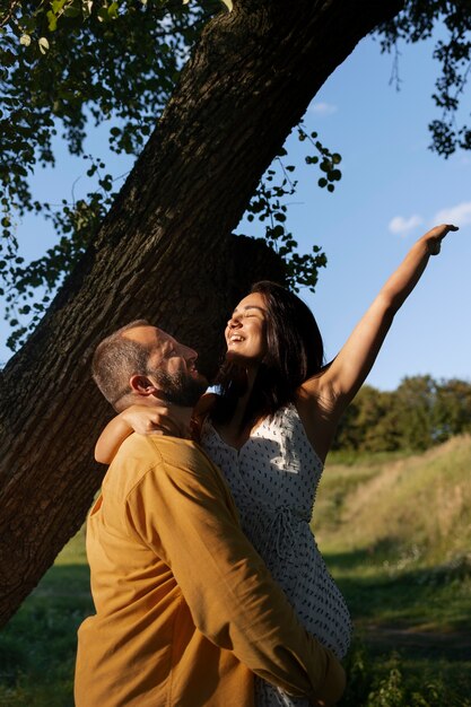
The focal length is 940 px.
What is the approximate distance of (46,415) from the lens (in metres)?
4.36

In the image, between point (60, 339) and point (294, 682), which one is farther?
point (60, 339)

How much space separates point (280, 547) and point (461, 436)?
19851mm

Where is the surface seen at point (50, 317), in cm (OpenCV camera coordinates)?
(-90, -17, 459)

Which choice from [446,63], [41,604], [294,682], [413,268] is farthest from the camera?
[41,604]

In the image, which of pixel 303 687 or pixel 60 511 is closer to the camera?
pixel 303 687

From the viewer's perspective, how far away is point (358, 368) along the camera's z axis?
3027 millimetres

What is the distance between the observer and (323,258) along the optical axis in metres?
5.04

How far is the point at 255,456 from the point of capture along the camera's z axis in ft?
9.68

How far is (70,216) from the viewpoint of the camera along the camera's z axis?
6062 millimetres

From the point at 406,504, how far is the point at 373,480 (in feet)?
13.7

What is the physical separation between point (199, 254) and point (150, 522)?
2194 mm

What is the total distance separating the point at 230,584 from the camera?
7.66 ft

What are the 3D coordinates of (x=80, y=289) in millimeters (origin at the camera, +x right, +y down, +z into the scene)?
(-741, -306, 4504)

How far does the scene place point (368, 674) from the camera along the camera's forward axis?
7.26 metres

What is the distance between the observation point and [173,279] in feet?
14.5

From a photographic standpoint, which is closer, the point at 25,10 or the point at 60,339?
the point at 60,339

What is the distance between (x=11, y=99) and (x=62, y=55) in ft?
3.22

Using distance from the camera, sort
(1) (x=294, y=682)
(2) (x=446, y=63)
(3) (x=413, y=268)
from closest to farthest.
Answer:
(1) (x=294, y=682)
(3) (x=413, y=268)
(2) (x=446, y=63)

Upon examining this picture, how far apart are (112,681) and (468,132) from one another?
6.78m

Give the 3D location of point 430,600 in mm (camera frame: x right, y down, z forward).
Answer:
(2724, 3441, 13109)

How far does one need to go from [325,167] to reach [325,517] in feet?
52.2

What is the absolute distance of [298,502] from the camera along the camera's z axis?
9.66 ft
